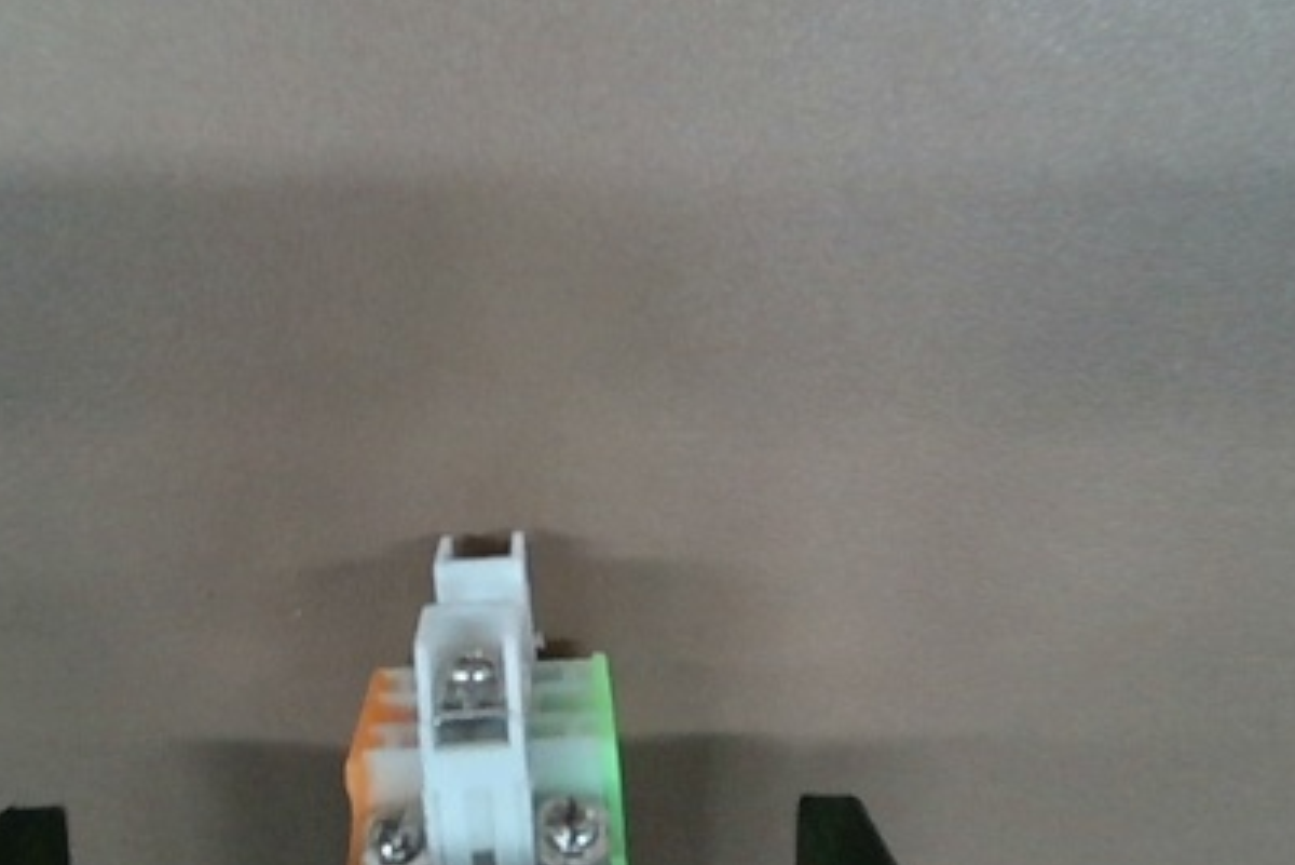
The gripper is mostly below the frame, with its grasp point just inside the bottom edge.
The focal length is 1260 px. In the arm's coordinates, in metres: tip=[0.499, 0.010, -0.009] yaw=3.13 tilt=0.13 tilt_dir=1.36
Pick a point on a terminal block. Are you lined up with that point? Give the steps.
Terminal block: at (490, 863)
Spot straight below the gripper: (440, 831)
Gap right in the image ≈ 0.009 m
Gap up in the image ≈ 0.016 m, after correcting for the viewing angle (in raw pixels, the point is below the landing spot)
Image right, in the arm's axes = (cos(yaw), sin(yaw)) = (cos(3.13), sin(3.13)) = (-1.000, 0.012)
Image up, in the arm's axes = (-sin(yaw), cos(yaw)) = (-0.012, -1.000)
Move = gap right × image right + gap up × image up = 0.009 × (-1.000, 0.012) + 0.016 × (-0.012, -1.000) = (-0.009, -0.016) m
Target = tip + move = (0.499, 0.010) + (-0.009, -0.016) = (0.490, -0.006) m
Length of the move = √((-0.009)² + (-0.016)²) = 0.018 m
Lined up (within 0.02 m)? 0.018 < 0.02, so yes
